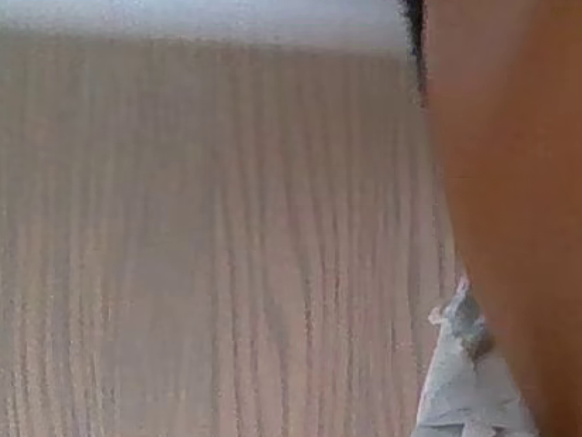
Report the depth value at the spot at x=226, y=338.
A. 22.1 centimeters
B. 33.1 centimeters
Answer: B
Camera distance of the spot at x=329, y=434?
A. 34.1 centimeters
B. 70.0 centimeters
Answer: A
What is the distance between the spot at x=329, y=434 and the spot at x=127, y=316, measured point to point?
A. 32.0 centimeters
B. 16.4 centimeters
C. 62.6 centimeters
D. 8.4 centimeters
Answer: D
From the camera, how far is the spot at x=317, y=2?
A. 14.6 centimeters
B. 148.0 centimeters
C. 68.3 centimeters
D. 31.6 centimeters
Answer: D
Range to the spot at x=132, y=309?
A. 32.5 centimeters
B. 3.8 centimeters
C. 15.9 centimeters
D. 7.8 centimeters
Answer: A
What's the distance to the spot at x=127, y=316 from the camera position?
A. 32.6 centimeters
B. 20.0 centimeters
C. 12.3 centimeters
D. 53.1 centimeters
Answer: A
